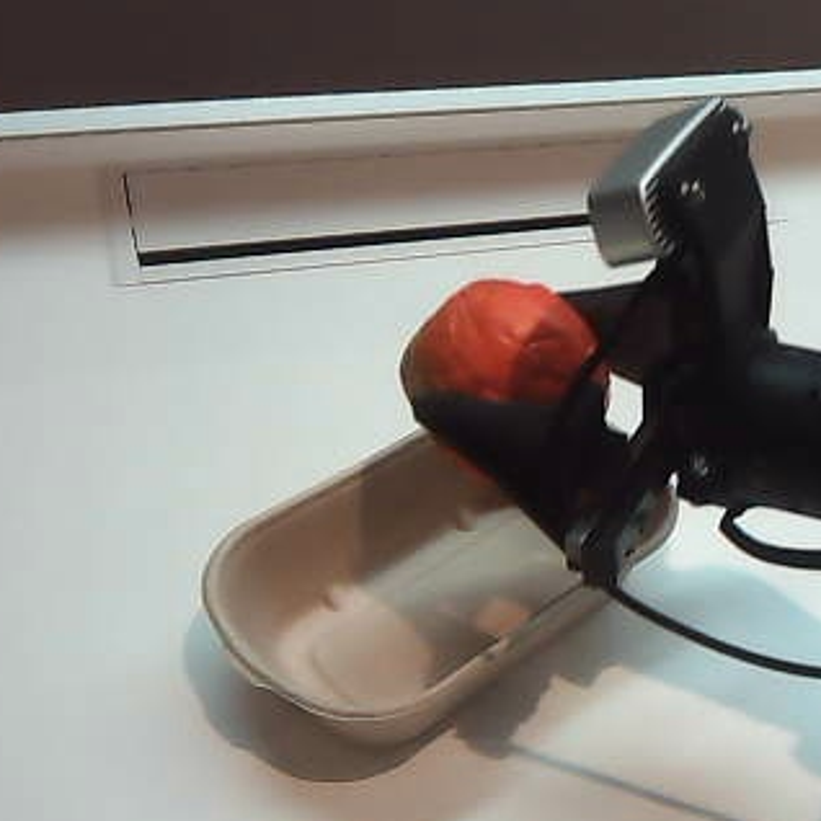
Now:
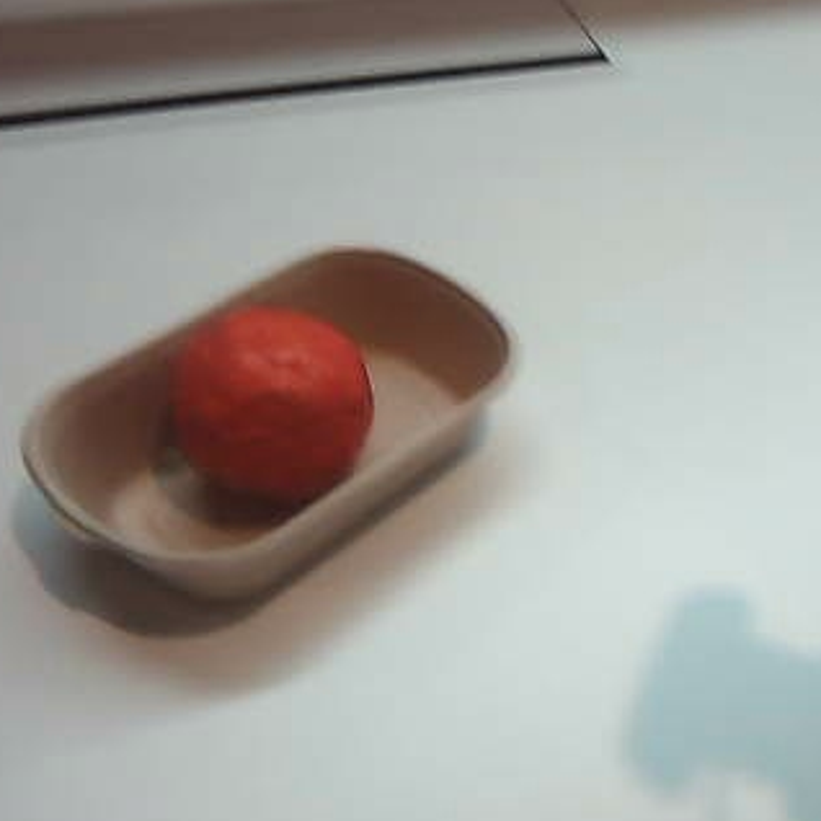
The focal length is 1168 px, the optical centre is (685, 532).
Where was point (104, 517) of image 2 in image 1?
[271, 659]
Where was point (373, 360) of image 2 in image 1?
hidden
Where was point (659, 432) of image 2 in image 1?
[808, 586]
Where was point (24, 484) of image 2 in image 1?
[200, 620]
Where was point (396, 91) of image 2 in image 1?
[562, 233]
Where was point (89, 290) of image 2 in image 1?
[268, 423]
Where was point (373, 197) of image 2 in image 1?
hidden
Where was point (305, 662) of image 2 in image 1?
[452, 813]
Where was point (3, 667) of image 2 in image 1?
[165, 802]
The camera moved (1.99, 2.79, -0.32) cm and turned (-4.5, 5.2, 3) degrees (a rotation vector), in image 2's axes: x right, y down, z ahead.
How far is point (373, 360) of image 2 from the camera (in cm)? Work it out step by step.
Same point in image 1: hidden, so can't triangulate
Estimated depth: about 53.9 cm
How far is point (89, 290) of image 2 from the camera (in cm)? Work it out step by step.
Same point in image 1: (268, 423)
Lens distortion: small
With the camera's turn undone = (268, 423) rotated by (4.5, -5.2, -3) degrees = (131, 350)
Disparity in y = 350 - 290 = 60 px
Pixels from centre = 350 - 532 = -182 px
Depth = (focal length * move down - pixels from centre * move ahead) / disparity = (1168 * 2.79 - (-182) * (-0.32)) / 60 = (3258.72 - 58.24) / 60 = 3200.48 / 60 = 53.3 cm
